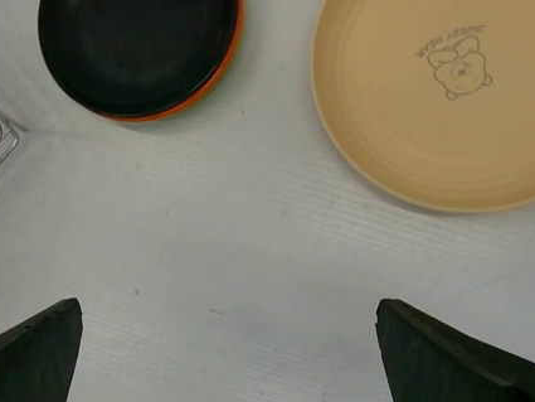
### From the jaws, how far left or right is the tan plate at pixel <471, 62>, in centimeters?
Right by 16.0 cm.

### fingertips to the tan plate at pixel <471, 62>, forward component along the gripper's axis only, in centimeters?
21.6 cm.

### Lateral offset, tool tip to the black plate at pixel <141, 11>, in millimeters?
Left by 62 mm.

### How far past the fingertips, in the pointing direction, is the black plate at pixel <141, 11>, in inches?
11.0 in.

